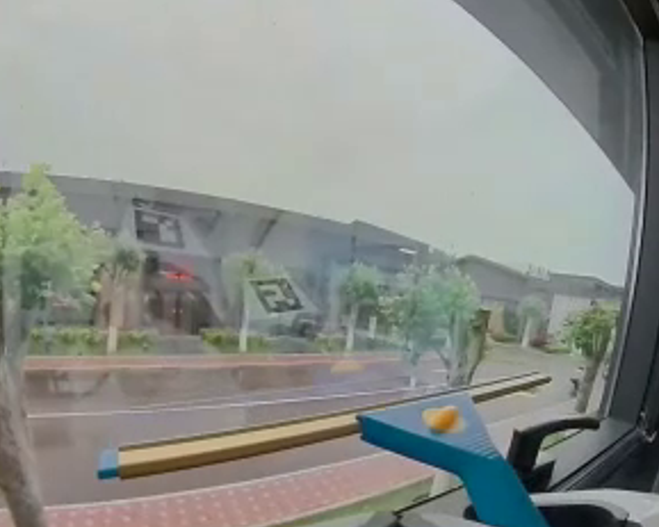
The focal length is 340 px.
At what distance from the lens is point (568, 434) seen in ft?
1.150

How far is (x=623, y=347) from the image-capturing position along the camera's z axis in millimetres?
435

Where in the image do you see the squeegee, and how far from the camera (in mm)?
[454, 443], 150 mm

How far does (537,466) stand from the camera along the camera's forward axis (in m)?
0.238

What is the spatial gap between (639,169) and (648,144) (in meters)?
0.055

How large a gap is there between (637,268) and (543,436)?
0.413 metres

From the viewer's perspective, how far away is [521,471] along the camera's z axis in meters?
0.231

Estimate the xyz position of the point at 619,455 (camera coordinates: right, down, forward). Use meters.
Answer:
(0.393, 0.245, 0.316)

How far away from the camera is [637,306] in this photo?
43.2 cm

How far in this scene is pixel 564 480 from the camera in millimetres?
249

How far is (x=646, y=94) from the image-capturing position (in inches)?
18.32

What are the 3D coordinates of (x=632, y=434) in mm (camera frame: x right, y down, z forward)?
(469, 245, 362)

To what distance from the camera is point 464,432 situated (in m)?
0.161
